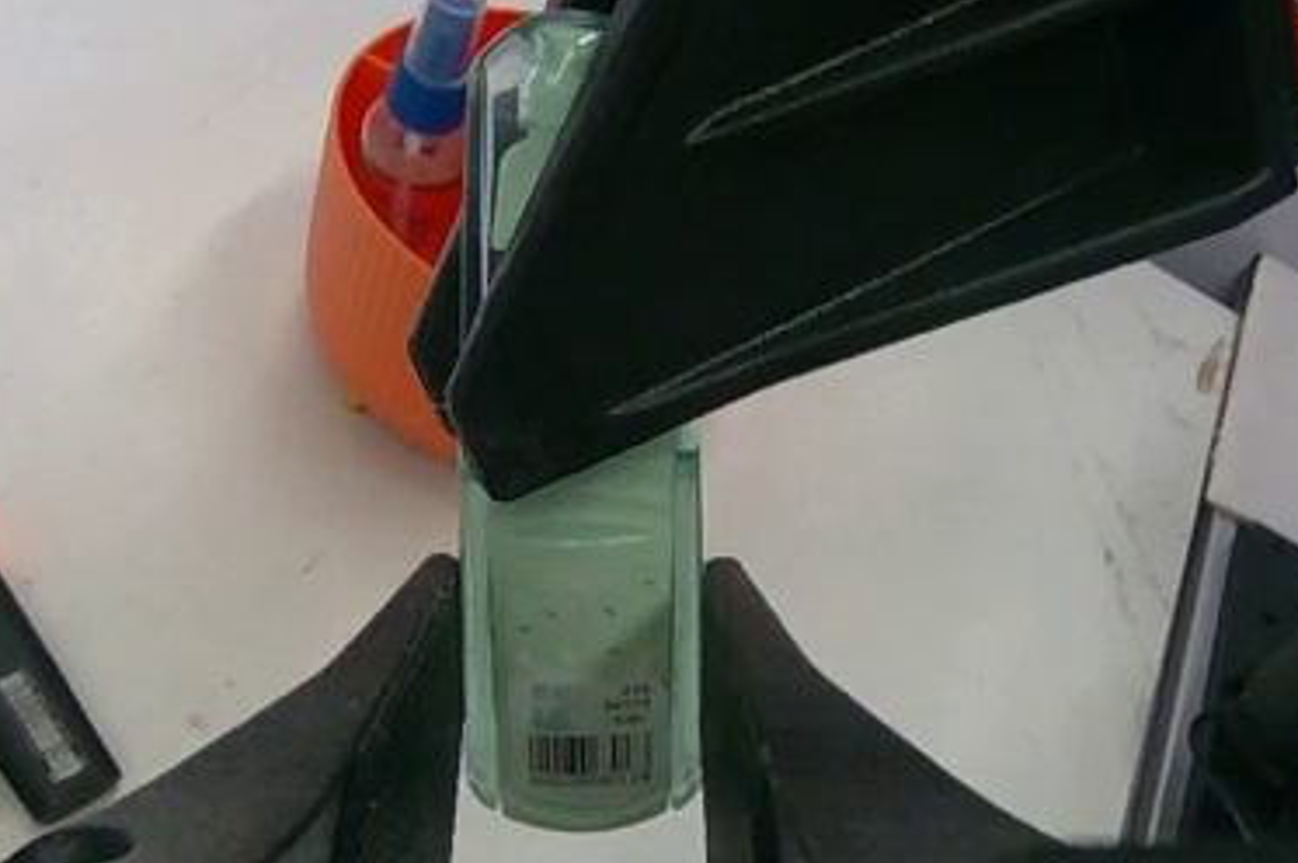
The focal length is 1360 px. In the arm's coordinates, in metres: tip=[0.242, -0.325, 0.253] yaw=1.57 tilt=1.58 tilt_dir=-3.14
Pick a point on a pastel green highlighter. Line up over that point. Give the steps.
Pastel green highlighter: pixel (582, 575)
Going straight down, the gripper lands at: (573, 652)
Gap right in the picture ≈ -0.003 m
Gap up in the picture ≈ -0.001 m
Picture right, in the arm's axes = (cos(yaw), sin(yaw)) = (cos(1.57), sin(1.57)) = (0.001, 1.000)
Picture up, in the arm's axes = (-sin(yaw), cos(yaw)) = (-1.000, 0.001)
Move = gap right × picture right + gap up × picture up = -0.003 × (0.001, 1.000) + (-0.001) × (-1.000, 0.001) = (0.001, -0.003) m
Goal = tip + move = (0.242, -0.325) + (0.001, -0.003) = (0.243, -0.328) m
Length of the move = √(0.001² + (-0.003)²) = 0.003 m
Already lined up (within 0.02 m)? 0.003 < 0.02, so yes
